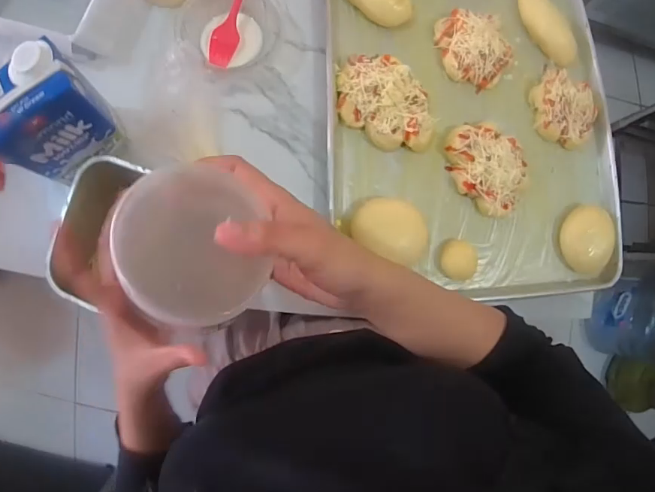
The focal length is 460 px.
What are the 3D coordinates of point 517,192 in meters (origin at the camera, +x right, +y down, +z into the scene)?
(0.231, -0.058, 0.524)

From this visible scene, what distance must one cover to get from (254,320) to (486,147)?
0.34m

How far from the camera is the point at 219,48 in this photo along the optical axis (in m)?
0.47

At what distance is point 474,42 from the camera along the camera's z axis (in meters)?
0.50

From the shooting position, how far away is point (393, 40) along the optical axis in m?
0.54

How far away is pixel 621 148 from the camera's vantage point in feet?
4.52

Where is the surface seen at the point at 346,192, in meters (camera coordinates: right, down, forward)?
(0.022, -0.060, 0.526)

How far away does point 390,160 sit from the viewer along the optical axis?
527 mm

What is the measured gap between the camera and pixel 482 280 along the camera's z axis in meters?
0.53

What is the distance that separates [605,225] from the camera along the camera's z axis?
1.737 ft

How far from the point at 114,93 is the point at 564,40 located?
1.972 ft

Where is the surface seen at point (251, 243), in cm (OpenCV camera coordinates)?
(-3.9, -0.1, 23.3)

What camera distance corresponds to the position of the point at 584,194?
21.94 inches

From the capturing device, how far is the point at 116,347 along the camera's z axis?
0.29 m
